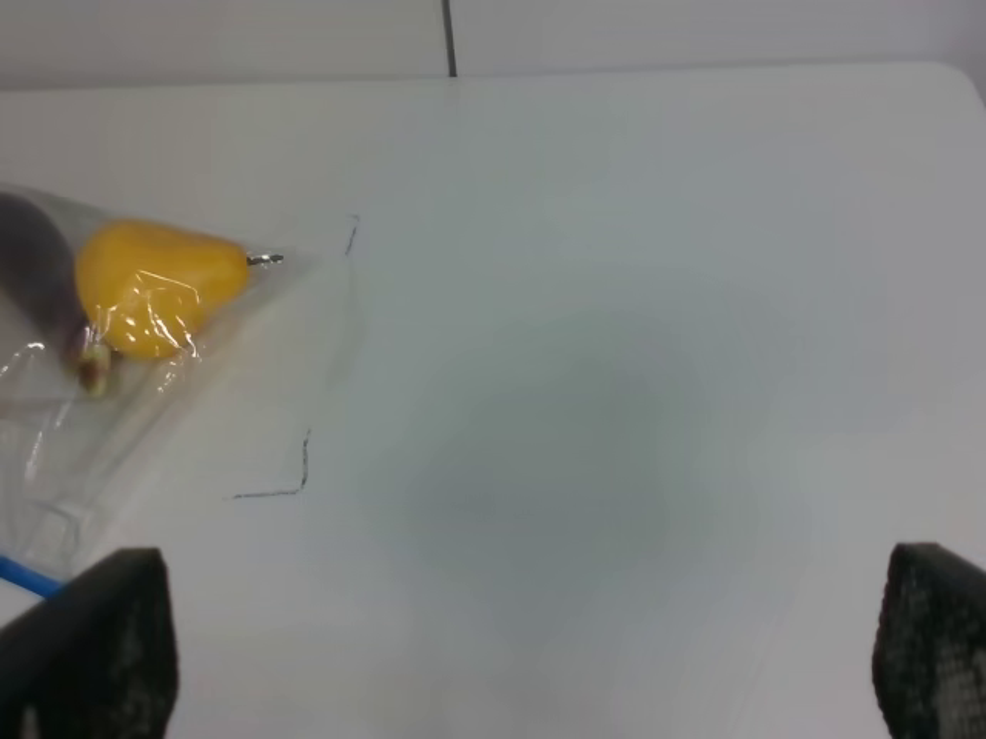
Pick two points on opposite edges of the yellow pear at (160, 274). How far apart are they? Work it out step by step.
Actual size ≈ 7.5 cm
Opposite edges: (141, 359), (172, 227)
Size in the image = √((172 - 141)² + (359 - 227)²) = 136 px
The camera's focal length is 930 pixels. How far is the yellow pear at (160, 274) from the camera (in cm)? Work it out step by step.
Distance from the camera = focal length · actual size / size in the image = 930 · 7.5 / 136 = 51.3 cm
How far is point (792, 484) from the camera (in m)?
0.44
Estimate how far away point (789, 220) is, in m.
0.56
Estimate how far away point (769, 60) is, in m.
0.69
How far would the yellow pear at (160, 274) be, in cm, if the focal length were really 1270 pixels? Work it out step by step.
Distance from the camera = focal length · actual size / size in the image = 1270 · 7.5 / 136 = 70.0 cm
